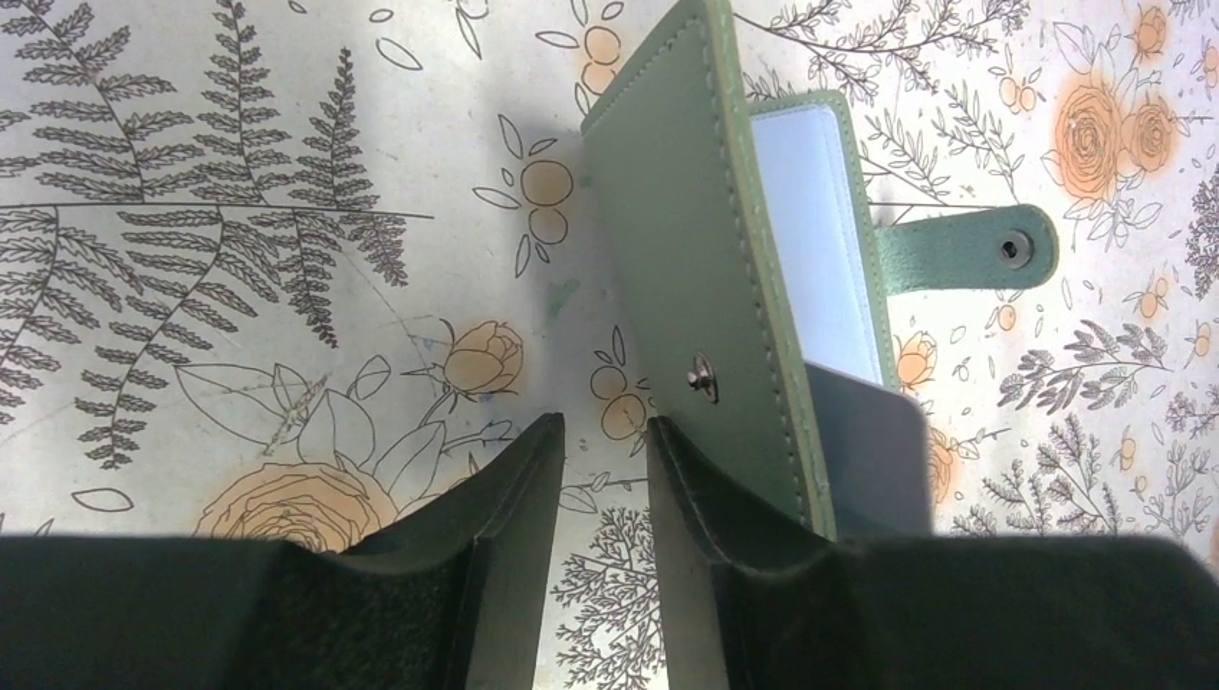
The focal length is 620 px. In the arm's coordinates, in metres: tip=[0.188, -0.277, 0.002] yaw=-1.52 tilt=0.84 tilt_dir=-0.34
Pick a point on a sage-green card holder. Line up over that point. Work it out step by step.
Sage-green card holder: pixel (759, 266)
Where the gripper would land: (592, 423)
Gap right in the picture ~ -0.005 m (measured in the arm's xy plane; from this camera angle, the point appears right of the landing spot)
Gap up in the picture ~ 0.037 m
Picture right, in the arm's axes = (cos(yaw), sin(yaw)) = (cos(-1.52), sin(-1.52)) = (0.051, -0.999)
Picture up, in the arm's axes = (-sin(yaw), cos(yaw)) = (0.999, 0.051)
Move = gap right * picture right + gap up * picture up = -0.005 * (0.051, -0.999) + 0.037 * (0.999, 0.051) = (0.037, 0.007) m
New position = tip + move = (0.188, -0.277) + (0.037, 0.007) = (0.225, -0.270) m
Length of the move = sqrt(0.037**2 + 0.007**2) = 0.038 m
Already lined up (within 0.02 m)? 0.038 >= 0.02, so no
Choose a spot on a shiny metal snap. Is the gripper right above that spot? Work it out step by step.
Shiny metal snap: pixel (1014, 243)
Where the gripper would land: (592, 423)
Gap right in the picture ~ 0.098 m
Gap up in the picture ~ 0.045 m
Picture right, in the arm's axes = (cos(yaw), sin(yaw)) = (cos(-1.52), sin(-1.52)) = (0.051, -0.999)
Picture up, in the arm's axes = (-sin(yaw), cos(yaw)) = (0.999, 0.051)
Move = gap right * picture right + gap up * picture up = 0.098 * (0.051, -0.999) + 0.045 * (0.999, 0.051) = (0.050, -0.096) m
New position = tip + move = (0.188, -0.277) + (0.050, -0.096) = (0.238, -0.373) m
Length of the move = sqrt(0.050**2 + (-0.096)**2) = 0.108 m
Lined up (within 0.02 m)? 0.108 >= 0.02, so no
